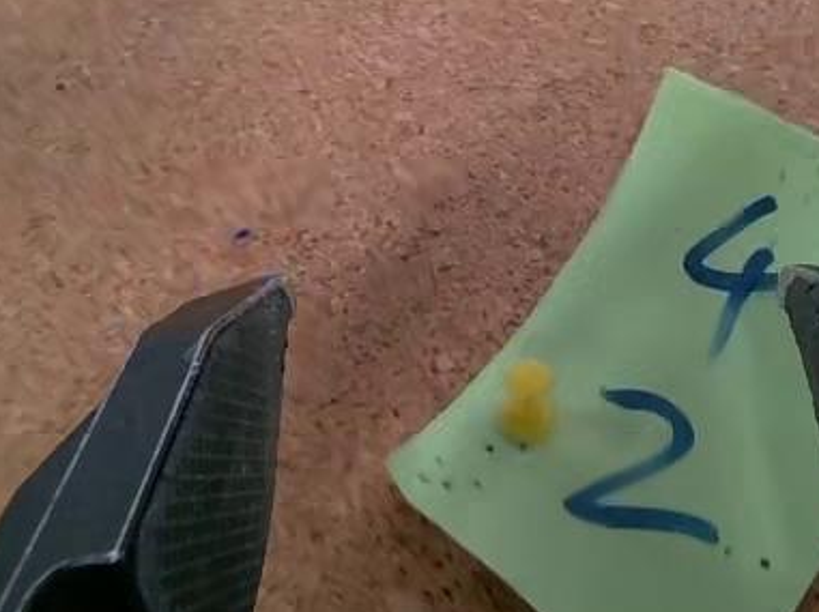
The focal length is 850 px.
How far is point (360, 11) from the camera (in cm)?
16.9
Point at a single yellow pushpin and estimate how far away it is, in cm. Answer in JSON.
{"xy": [527, 398], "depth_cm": 11.9}
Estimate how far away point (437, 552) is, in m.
0.11
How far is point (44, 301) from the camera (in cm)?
14.0
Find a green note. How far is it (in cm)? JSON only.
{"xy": [727, 389], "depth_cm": 11.8}
